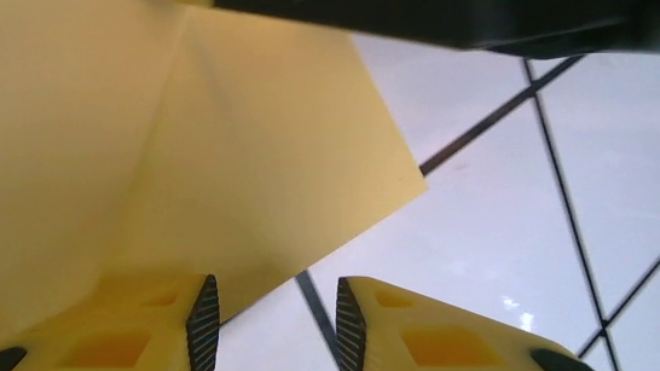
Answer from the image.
[request] Compared with the jaws, is the sheet at (44, 109) on the left or the right?
[reply] Left, judging by the image.
[request] Up or down in the image to point at the sheet at (44, 109)?
[reply] Up, in the image.
[request] How much further along its pointing direction must the tool tip go to reach the level of the sheet at (44, 109)?
[reply] The sheet at (44, 109): 1.3 cm.
